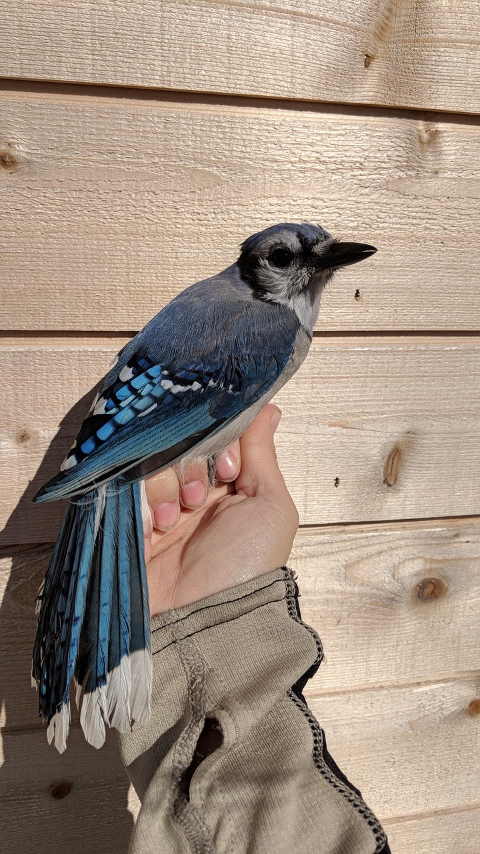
The longest measurement of the bird is around 250 millimeters.
